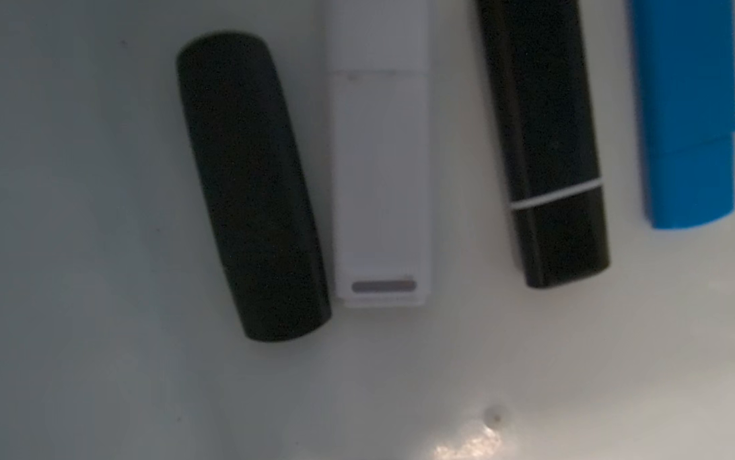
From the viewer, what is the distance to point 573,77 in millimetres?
88

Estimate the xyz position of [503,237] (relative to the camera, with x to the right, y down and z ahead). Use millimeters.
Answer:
(29, 2, 96)

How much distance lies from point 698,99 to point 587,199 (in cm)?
2.7

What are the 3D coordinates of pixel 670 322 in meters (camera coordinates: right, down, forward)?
(0.069, 0.020, 0.098)

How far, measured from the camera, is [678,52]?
88mm

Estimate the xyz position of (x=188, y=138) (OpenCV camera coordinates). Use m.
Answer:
(-0.034, -0.015, 0.092)

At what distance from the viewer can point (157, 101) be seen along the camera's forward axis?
0.299ft

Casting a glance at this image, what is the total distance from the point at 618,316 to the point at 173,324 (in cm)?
10.0

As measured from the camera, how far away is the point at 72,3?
87 millimetres

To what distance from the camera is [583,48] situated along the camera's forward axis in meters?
0.09

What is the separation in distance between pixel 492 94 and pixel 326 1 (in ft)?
0.11

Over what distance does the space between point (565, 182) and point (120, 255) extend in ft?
0.30

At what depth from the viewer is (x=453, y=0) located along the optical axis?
0.09 m

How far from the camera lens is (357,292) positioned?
3.74 inches

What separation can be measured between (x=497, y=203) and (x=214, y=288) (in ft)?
0.21

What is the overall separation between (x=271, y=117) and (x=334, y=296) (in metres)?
0.04

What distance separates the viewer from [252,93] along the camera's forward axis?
87 mm

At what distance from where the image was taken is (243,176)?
8.8 cm
